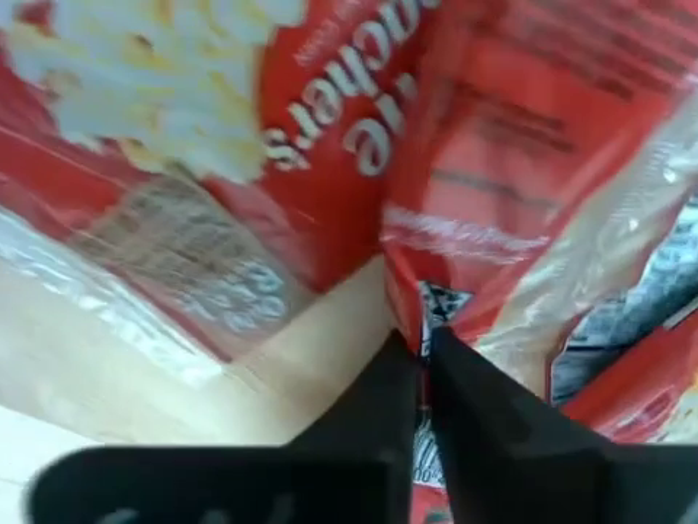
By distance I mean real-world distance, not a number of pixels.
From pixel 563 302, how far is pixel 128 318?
0.095 metres

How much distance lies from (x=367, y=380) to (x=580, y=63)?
64 millimetres

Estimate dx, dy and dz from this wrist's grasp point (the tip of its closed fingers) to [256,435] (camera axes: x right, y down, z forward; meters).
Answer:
(-0.042, 0.025, 0.013)

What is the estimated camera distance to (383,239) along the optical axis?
3.65 inches

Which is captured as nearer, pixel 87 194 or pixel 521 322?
pixel 87 194

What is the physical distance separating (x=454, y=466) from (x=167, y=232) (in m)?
0.067

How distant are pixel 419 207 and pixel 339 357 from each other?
43 mm

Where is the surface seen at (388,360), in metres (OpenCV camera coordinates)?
(0.007, 0.018, 0.086)

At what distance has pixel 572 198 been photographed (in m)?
0.089

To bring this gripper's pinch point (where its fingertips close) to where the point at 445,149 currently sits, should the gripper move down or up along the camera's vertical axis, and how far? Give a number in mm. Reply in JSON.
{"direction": "up", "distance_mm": 39}

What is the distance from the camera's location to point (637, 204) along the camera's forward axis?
94 mm

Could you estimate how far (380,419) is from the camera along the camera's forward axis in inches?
2.50

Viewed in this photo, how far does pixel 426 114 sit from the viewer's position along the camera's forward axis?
81mm

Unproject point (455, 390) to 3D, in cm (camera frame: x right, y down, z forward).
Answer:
(1.8, 2.1, 7.7)

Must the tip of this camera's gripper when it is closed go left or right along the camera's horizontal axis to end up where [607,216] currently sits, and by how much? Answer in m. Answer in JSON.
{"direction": "right", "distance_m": 0.036}

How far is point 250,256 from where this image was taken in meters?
0.094

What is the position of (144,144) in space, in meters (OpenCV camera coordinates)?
(-0.034, -0.020, 0.081)

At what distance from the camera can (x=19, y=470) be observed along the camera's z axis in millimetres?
114

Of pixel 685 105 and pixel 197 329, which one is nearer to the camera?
pixel 685 105

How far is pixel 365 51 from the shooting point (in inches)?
3.02

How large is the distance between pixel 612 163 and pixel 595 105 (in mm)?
13

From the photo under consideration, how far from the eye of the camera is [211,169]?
84 millimetres

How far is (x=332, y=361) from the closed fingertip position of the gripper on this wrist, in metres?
0.023

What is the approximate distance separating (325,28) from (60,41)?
0.128 feet

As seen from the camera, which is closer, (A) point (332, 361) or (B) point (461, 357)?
(B) point (461, 357)
